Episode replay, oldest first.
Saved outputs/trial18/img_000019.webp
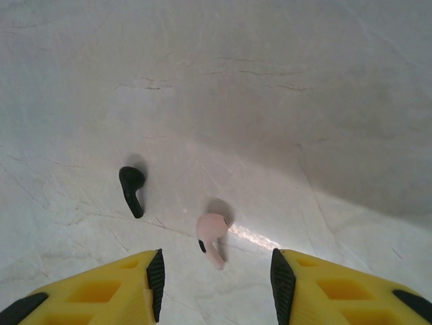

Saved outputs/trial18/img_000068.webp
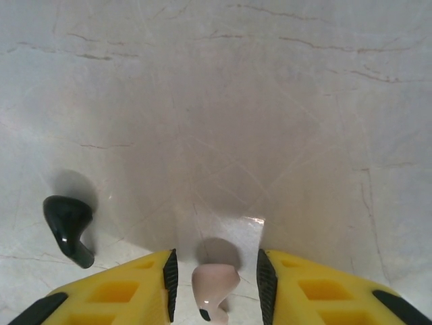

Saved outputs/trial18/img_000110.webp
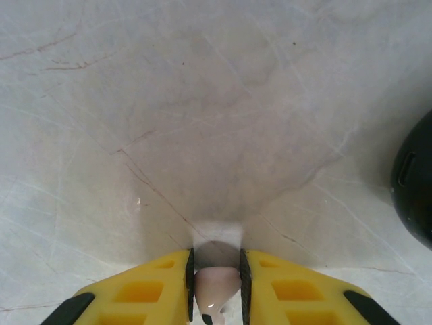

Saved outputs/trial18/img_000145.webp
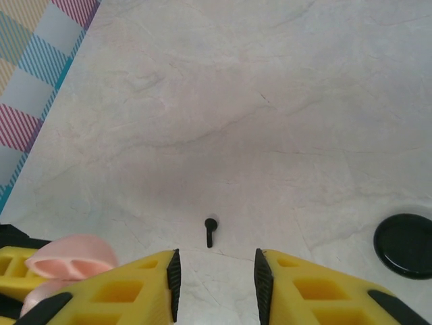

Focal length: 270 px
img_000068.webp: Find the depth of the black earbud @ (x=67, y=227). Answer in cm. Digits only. 8.6
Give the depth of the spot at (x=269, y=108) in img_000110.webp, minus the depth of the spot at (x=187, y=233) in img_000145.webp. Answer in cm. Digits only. -25.5
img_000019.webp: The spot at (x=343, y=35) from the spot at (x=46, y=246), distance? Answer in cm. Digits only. 25.4
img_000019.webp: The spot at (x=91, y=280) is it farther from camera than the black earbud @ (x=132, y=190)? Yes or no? no
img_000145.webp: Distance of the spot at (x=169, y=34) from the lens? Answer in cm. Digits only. 46.7
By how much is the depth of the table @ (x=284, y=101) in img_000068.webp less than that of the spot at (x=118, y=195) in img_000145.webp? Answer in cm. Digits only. 33.7
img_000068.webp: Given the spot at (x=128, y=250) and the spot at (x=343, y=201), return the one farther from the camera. spot at (x=128, y=250)
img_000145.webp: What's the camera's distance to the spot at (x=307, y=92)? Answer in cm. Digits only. 30.3
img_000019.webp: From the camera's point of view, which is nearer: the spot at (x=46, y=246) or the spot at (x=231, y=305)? spot at (x=231, y=305)
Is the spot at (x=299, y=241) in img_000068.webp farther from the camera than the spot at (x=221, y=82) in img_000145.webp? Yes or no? no
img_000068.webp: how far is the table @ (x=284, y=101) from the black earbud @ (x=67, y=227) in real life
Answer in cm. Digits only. 7.8
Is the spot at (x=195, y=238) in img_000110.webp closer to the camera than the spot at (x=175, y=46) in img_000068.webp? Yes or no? no
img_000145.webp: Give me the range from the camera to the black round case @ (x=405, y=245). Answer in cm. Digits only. 20.3
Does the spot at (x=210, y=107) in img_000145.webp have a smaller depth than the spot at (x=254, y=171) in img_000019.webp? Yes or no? no
